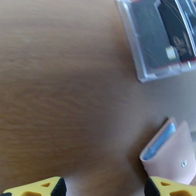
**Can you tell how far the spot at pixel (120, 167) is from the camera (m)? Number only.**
0.141

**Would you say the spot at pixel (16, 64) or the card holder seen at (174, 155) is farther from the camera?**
card holder seen at (174, 155)

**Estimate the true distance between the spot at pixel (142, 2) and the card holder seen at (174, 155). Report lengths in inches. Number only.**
7.0

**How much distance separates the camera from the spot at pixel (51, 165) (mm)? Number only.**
108

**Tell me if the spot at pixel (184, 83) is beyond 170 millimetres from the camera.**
Yes

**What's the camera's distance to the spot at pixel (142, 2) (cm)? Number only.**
14.5

